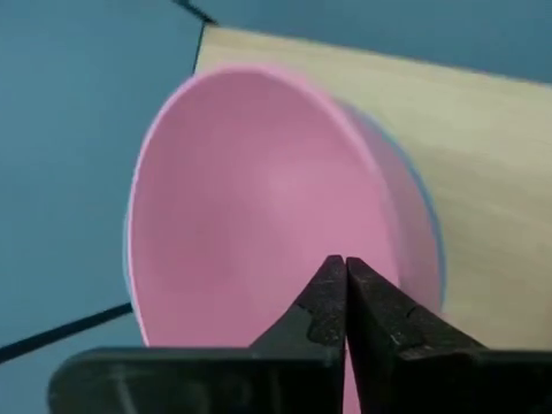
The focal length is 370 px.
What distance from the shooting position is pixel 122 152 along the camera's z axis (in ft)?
1.127

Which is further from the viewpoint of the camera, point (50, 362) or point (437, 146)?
point (50, 362)

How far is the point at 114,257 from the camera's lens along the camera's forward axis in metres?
0.347

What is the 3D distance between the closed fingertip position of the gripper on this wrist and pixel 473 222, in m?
0.114

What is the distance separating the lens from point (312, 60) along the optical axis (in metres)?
0.222

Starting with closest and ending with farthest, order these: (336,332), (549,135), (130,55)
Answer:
(336,332), (549,135), (130,55)

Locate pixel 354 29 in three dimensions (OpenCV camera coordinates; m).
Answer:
(0.056, -0.126, 0.259)

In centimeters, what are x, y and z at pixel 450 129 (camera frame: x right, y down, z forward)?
(9.3, -4.1, 19.0)

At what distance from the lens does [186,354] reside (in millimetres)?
36

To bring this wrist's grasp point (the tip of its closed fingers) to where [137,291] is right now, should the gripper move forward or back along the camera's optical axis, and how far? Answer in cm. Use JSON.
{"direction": "forward", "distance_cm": 7.8}

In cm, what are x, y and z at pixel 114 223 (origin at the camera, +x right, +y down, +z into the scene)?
(-14.5, 1.5, 34.7)

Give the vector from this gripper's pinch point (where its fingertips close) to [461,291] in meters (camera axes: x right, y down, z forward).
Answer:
(0.078, 0.026, 0.079)

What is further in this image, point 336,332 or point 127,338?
point 127,338

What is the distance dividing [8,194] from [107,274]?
155 millimetres

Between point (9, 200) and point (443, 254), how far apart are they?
42.4cm

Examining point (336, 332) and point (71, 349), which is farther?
point (71, 349)

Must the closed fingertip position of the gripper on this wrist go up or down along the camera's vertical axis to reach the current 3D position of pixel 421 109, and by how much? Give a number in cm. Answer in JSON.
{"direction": "up", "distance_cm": 7.2}

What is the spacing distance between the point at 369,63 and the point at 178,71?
0.585 feet

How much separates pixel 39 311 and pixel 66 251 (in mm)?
72

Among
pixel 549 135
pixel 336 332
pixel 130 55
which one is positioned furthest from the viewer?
pixel 130 55

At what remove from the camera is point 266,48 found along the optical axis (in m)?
0.236

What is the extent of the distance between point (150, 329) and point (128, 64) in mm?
254

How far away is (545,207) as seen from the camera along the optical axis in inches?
6.74

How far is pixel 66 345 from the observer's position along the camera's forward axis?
0.372m

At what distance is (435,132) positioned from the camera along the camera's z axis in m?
0.193

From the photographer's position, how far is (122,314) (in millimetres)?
343

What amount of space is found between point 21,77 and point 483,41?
1.405 ft
